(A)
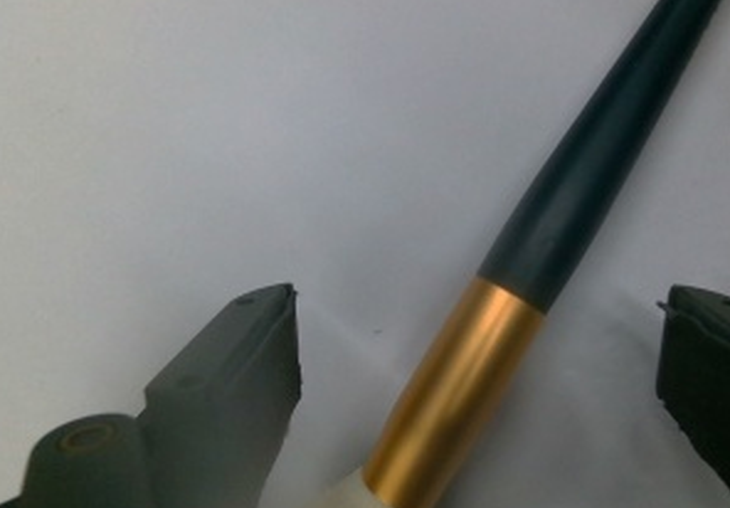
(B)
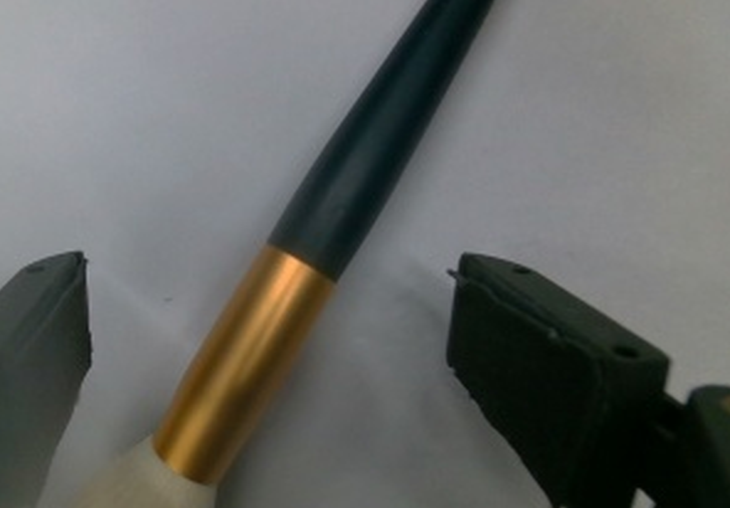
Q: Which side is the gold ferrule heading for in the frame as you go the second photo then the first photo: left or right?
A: Right
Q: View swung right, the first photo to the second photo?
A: Yes
